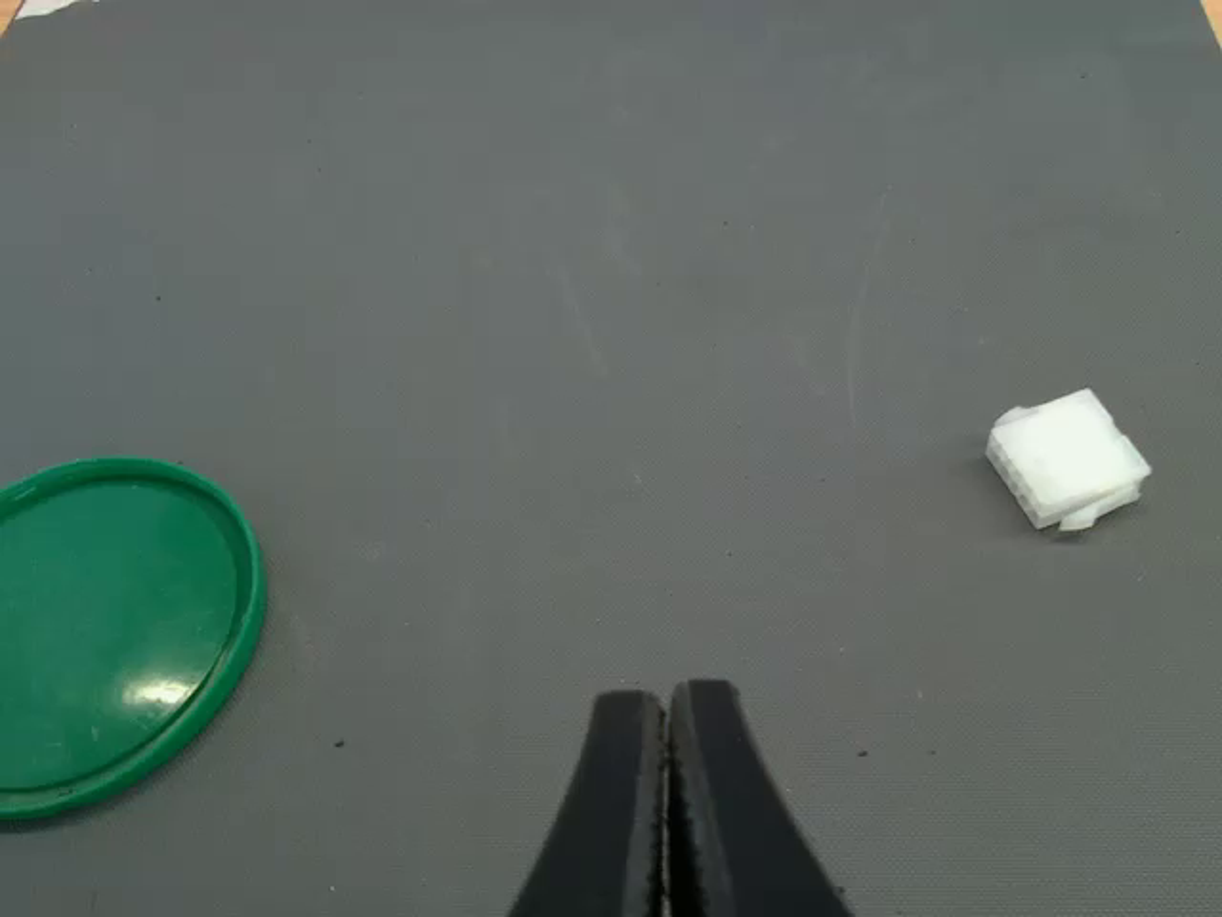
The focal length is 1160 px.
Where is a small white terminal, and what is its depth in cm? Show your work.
Position in the image: (1068, 459)
Edges: (1032, 408), (1103, 514)
Apparent size = sqrt((1103 - 1032)**2 + (514 - 408)**2) = 128 px
Physical size ~ 2.7 cm
Depth = focal length * physical size / apparent size = 1160 * 2.7 / 128 = 24.5 cm
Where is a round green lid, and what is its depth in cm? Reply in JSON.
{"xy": [105, 627], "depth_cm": 25.8}
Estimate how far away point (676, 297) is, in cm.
30.3
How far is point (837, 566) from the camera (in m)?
0.252
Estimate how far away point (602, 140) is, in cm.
34.2
